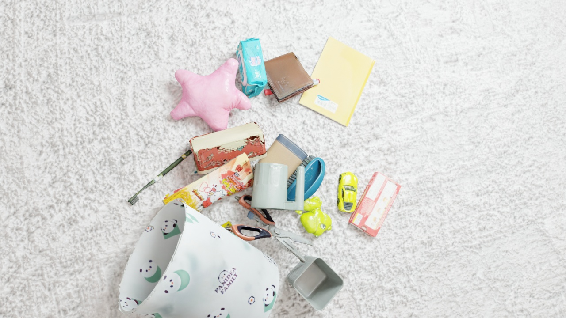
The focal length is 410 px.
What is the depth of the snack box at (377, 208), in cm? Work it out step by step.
Edges: (388, 177), (361, 230)
Actual span across the line of sight: about 15.1 cm
Apparent span = sqrt((388 - 361)^2 + (230 - 177)^2) = 59 px
Distance from the camera = focal length * actual span / apparent span = 410 * 15.1 / 59 = 104.9 cm
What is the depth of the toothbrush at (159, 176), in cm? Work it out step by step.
Edges: (130, 203), (190, 150)
Actual span across the line of sight: about 18.9 cm
Apparent span = sqrt((190 - 130)^2 + (203 - 150)^2) = 80 px
Distance from the camera = focal length * actual span / apparent span = 410 * 18.9 / 80 = 96.9 cm
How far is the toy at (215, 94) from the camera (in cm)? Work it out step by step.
Edges: (175, 107), (251, 107)
Actual span across the line of sight: about 18.1 cm
Apparent span = 251 - 175 = 76 px
Distance from the camera = focal length * actual span / apparent span = 410 * 18.1 / 76 = 97.6 cm
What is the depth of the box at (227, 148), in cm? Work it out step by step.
Edges: (193, 157), (264, 138)
Actual span across the line of sight: about 17.1 cm
Apparent span = sqrt((264 - 193)^2 + (157 - 138)^2) = 73 px
Distance from the camera = focal length * actual span / apparent span = 410 * 17.1 / 73 = 96.0 cm
